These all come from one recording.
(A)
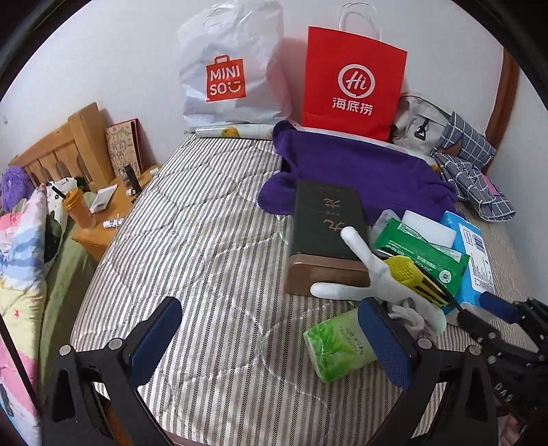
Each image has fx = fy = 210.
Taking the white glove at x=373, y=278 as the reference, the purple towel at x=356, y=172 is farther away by 200 millimeters.
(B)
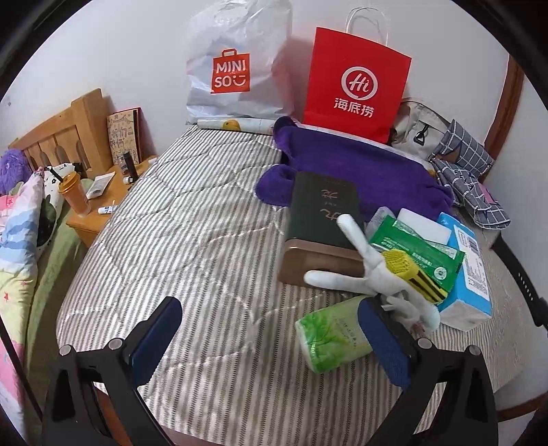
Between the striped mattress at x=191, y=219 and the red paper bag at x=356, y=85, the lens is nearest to the striped mattress.
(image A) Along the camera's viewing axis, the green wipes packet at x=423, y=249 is 206 millimeters out.
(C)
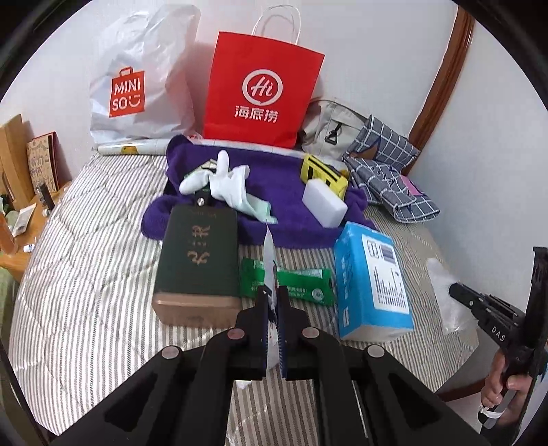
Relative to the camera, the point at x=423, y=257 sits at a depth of 403 millimeters.
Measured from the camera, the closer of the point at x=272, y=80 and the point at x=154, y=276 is the point at x=154, y=276.
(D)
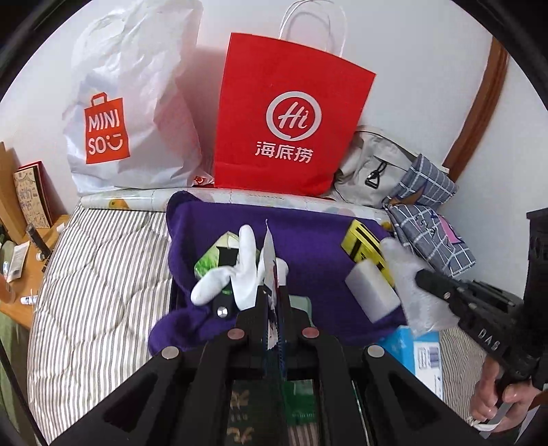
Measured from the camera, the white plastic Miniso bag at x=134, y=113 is 189 millimeters away.
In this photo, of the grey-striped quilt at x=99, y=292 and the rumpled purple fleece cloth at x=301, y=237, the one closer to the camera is the grey-striped quilt.
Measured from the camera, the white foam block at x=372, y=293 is 253 millimeters away.
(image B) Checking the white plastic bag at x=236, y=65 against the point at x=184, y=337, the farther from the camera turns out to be the white plastic bag at x=236, y=65.
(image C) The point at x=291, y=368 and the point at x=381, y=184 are 452 millimeters apart.
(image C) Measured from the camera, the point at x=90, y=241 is 223 millimeters away.
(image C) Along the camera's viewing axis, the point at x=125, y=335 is 171 millimeters out.
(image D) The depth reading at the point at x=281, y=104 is 266 millimeters.
